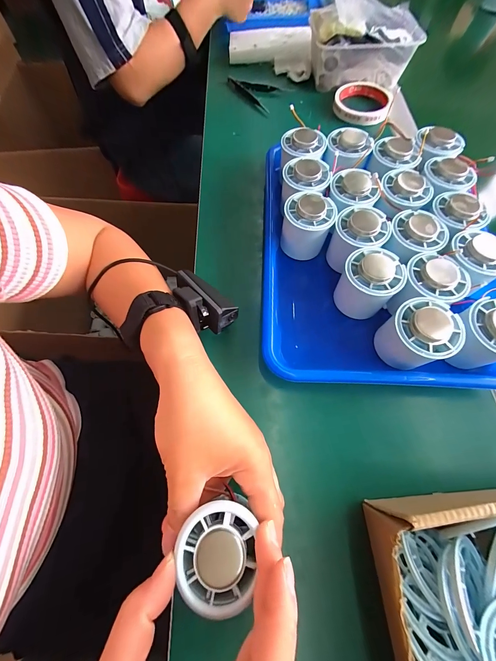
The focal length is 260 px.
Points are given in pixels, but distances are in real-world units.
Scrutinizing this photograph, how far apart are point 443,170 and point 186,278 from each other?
301 millimetres

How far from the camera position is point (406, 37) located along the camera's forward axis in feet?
1.332

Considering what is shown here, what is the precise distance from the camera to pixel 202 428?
171mm

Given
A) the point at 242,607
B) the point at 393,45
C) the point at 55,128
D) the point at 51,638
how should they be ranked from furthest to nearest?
the point at 55,128 > the point at 393,45 > the point at 51,638 > the point at 242,607

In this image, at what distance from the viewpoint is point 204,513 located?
6.77 inches

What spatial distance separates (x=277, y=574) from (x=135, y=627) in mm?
78

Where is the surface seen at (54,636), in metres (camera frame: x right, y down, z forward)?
(-0.247, 0.390, 0.333)

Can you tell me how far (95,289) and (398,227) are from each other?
0.323 metres

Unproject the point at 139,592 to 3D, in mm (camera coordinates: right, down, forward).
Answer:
(-61, 147, 146)

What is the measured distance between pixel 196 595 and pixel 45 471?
0.465 feet

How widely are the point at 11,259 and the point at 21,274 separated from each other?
0.052 feet

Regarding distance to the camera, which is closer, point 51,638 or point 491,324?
point 491,324

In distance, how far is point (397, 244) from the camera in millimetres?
260

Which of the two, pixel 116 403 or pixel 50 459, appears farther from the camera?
pixel 116 403

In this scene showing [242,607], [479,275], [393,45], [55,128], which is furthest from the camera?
[55,128]

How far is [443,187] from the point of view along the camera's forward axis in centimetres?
28.5

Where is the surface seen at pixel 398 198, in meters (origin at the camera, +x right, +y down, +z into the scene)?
(0.163, -0.143, 0.283)

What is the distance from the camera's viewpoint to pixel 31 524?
0.622 feet

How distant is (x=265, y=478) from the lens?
0.176 metres

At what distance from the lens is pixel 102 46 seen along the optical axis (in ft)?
1.441

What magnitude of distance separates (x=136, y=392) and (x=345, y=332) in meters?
0.389

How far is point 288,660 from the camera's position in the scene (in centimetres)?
11.5
